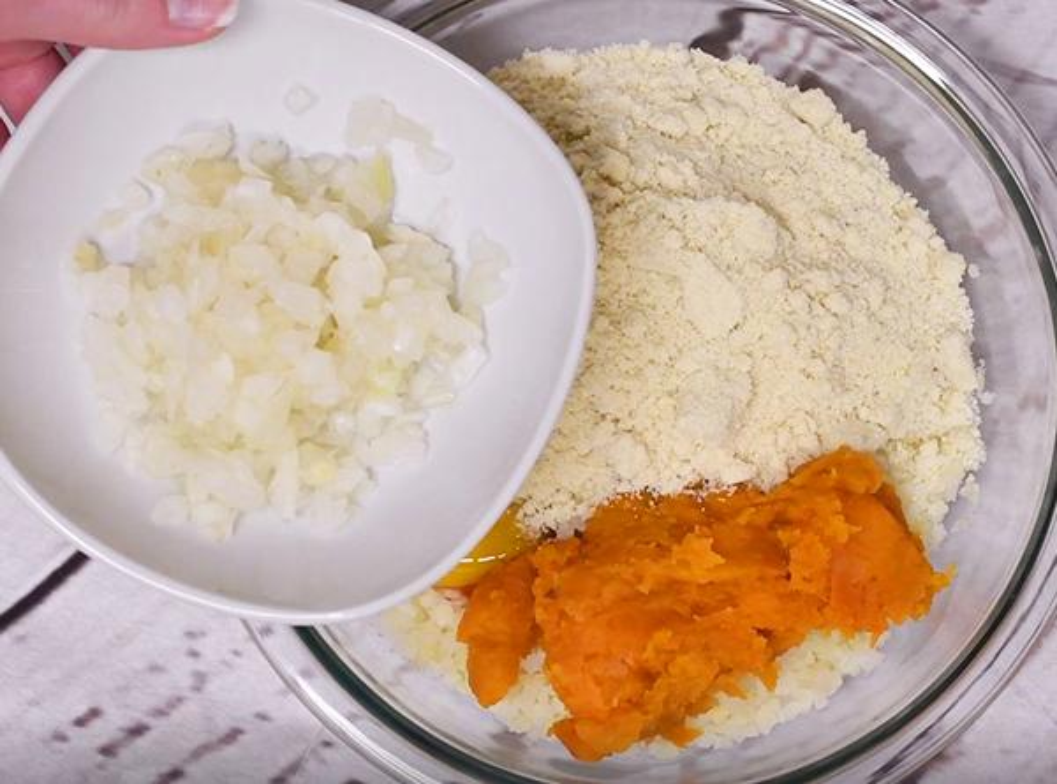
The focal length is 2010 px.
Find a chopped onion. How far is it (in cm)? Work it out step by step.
Position in the image: (279, 325)
Edges: (152, 515), (434, 148)
Apparent size = √((434 − 152)² + (515 − 148)²) = 463 px
Actual size ≈ 10.6 cm
Depth = focal length × actual size / apparent size = 2010 × 10.6 / 463 = 46.0 cm
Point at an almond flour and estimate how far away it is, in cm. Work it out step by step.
Position in the image: (746, 291)
Edges: (580, 55), (929, 541)
Apparent size = √((929 − 580)² + (541 − 55)²) = 598 px
Actual size ≈ 14.7 cm
Depth = focal length × actual size / apparent size = 2010 × 14.7 / 598 = 49.4 cm
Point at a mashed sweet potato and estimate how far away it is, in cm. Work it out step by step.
Position in the image: (694, 596)
Edges: (469, 670), (906, 529)
Apparent size = √((906 − 469)² + (670 − 529)²) = 459 px
Actual size ≈ 11.1 cm
Depth = focal length × actual size / apparent size = 2010 × 11.1 / 459 = 48.6 cm
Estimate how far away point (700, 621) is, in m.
0.483
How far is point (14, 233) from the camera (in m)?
0.460
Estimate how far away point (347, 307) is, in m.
0.455
